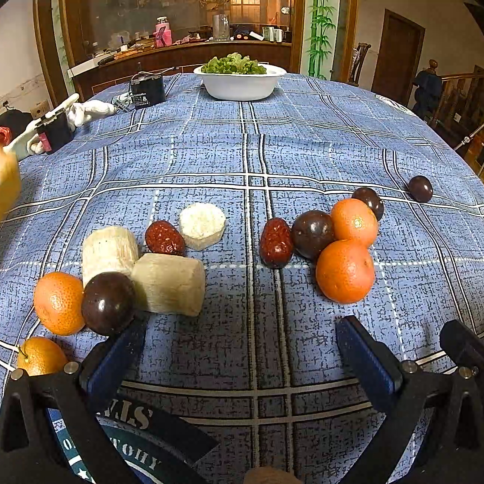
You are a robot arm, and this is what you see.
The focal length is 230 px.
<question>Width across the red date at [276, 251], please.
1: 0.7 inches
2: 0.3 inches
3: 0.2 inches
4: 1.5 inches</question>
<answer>1: 0.7 inches</answer>
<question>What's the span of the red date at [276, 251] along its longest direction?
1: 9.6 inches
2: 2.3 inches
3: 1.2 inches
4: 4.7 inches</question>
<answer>3: 1.2 inches</answer>
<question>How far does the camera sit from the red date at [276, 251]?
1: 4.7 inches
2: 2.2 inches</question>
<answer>1: 4.7 inches</answer>
